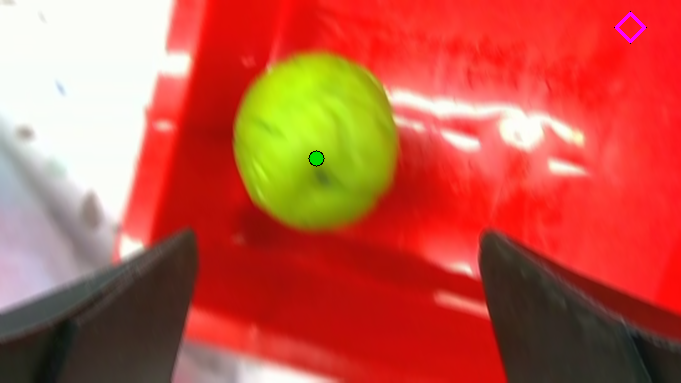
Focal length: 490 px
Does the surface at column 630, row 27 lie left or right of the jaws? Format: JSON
{"value": "right"}
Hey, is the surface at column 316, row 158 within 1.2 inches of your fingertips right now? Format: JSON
{"value": false}
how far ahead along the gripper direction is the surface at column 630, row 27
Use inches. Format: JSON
{"value_in": 4.6}
